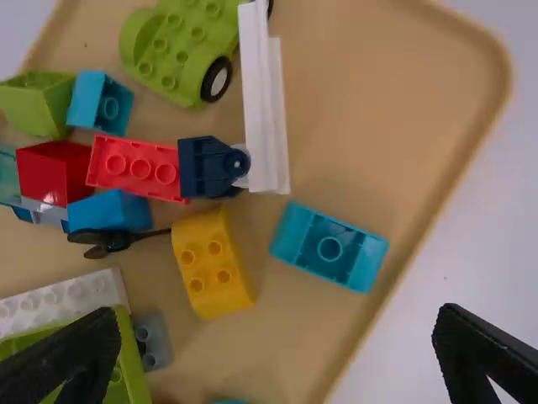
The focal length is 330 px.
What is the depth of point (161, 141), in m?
0.210
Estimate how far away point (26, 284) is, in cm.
21.4
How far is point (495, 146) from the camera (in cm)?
19.4
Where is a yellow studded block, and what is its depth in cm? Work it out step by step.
Position in the image: (219, 290)
Endpoints: (194, 215), (226, 313)
Size in pixels = √((226 − 194)² + (313 − 215)²) = 103 px
Physical size ≈ 6.0 cm
Depth = focal length × physical size ÷ size in pixels = 330 × 6.0 ÷ 103 = 19.2 cm
